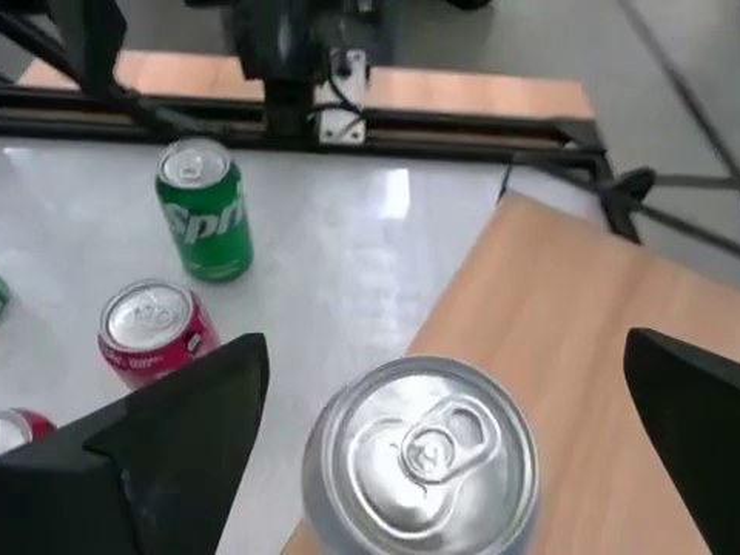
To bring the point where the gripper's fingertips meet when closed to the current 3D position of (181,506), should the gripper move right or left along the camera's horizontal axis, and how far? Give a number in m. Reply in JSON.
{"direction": "left", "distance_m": 0.046}

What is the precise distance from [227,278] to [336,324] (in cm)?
10.9

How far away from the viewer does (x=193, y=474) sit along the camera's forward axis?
79 millimetres

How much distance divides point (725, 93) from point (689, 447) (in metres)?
2.892

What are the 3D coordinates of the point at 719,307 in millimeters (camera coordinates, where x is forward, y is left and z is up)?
(295, -218, -19)

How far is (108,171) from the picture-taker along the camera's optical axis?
0.555m

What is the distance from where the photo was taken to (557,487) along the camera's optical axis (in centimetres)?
22.9

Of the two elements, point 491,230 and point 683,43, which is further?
point 683,43

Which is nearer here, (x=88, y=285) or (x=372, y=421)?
(x=372, y=421)

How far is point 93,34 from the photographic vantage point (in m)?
0.181

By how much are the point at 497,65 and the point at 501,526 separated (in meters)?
2.480

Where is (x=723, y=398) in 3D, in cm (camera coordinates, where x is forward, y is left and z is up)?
(7.4, -5.6, -1.9)

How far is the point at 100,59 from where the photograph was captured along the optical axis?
0.597ft

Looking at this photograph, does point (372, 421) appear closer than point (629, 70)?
Yes

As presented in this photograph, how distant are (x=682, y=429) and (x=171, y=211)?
1.255 ft

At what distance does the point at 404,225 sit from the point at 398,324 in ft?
0.400

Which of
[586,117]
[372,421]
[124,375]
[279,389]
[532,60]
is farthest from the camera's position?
[532,60]

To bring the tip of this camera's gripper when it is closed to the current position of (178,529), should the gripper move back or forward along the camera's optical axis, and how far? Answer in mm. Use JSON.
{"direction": "back", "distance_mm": 33}

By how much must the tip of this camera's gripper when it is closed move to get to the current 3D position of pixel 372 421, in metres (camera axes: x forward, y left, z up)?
(0.019, 0.017, -0.018)

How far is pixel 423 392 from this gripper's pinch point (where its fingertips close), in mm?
27

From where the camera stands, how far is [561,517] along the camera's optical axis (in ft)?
0.727

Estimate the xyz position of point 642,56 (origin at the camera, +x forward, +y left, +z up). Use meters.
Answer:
(2.427, -1.383, 1.124)

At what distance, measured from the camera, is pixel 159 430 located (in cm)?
7.0

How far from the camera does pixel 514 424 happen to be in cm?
12.6

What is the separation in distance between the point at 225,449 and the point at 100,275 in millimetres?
445

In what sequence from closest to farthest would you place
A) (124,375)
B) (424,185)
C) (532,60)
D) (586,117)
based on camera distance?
(124,375)
(424,185)
(586,117)
(532,60)

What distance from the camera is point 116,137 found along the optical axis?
0.582 m
